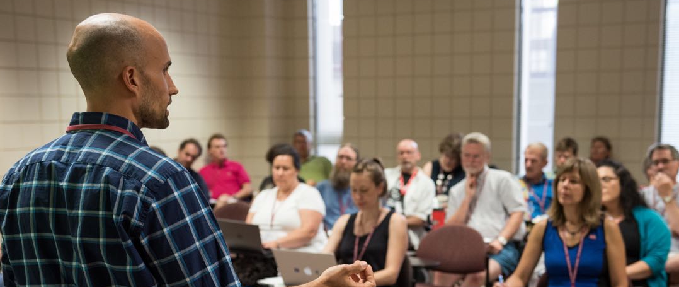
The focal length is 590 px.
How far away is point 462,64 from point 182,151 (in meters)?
3.37

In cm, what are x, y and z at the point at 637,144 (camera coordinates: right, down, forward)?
(322, 1, 636)

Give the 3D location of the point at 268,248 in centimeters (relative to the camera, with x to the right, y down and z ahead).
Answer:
(-50, 73, 411)

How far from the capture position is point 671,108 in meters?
6.35

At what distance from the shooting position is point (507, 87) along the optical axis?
684 centimetres

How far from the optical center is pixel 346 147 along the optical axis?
582 centimetres

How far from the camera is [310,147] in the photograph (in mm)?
7166

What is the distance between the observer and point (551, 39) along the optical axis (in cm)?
671

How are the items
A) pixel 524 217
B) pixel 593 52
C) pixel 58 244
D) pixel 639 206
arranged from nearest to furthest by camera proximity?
pixel 58 244, pixel 639 206, pixel 524 217, pixel 593 52

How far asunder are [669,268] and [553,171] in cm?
231

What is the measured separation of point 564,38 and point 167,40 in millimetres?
4446

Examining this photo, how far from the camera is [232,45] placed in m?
7.66

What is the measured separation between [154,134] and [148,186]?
5.75 m

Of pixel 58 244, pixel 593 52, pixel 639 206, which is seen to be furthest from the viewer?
pixel 593 52

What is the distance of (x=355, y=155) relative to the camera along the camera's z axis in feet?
18.9

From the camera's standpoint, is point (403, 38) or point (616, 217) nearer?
point (616, 217)

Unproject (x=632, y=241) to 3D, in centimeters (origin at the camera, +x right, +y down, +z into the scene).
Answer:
(176, 59, 355)

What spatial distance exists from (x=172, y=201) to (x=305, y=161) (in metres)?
5.92

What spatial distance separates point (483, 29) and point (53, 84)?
4613 mm

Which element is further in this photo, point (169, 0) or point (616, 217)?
point (169, 0)

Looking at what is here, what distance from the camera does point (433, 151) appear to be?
721 cm

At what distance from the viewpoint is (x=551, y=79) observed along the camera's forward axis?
6.77 metres

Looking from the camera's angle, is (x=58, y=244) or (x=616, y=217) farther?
(x=616, y=217)
